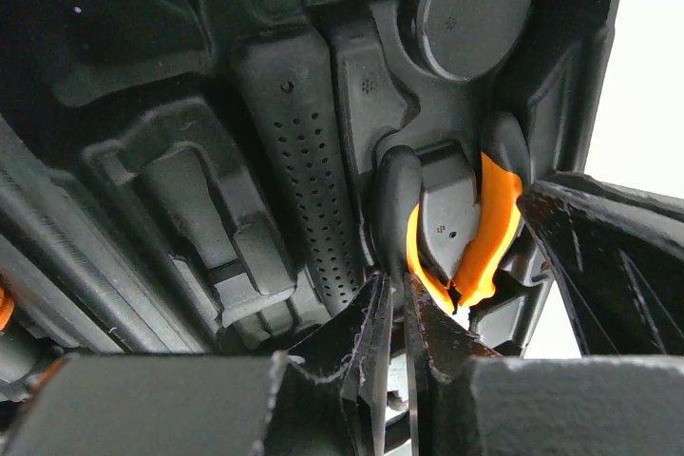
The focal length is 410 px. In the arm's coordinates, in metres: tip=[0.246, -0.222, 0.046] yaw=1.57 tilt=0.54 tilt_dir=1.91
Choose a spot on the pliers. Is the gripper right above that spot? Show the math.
Pliers: pixel (496, 218)
Going straight down, the gripper lands at: (382, 272)
Offset right in the image ≈ 0.044 m
Offset up in the image ≈ 0.014 m
Image right, in the arm's axes = (cos(yaw), sin(yaw)) = (cos(1.57), sin(1.57)) = (0.001, 1.000)
Image up, in the arm's axes = (-sin(yaw), cos(yaw)) = (-1.000, 0.001)
Move = offset right * image right + offset up * image up = 0.044 * (0.001, 1.000) + 0.014 * (-1.000, 0.001) = (-0.014, 0.044) m
New position = tip + move = (0.246, -0.222) + (-0.014, 0.044) = (0.232, -0.178) m
Distance to move = sqrt((-0.014)^2 + 0.044^2) = 0.046 m
Lined up (within 0.02 m)? 0.046 >= 0.02, so no
